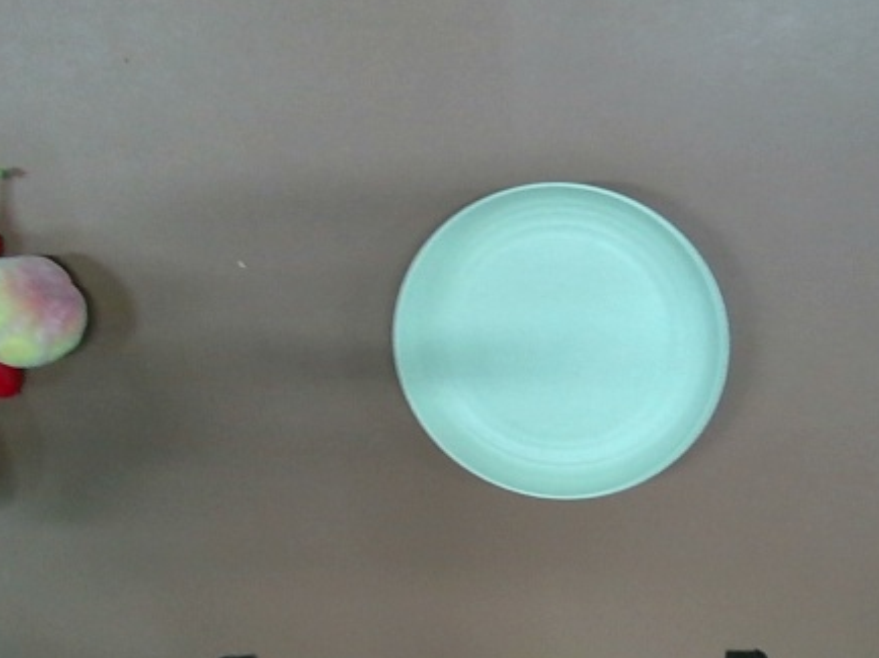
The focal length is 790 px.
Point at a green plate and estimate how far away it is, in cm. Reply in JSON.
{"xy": [564, 343], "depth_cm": 54.8}
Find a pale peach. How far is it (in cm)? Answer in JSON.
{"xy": [21, 308], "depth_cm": 52.7}
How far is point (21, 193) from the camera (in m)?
0.566
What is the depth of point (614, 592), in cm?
62.8
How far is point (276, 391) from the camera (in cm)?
60.0
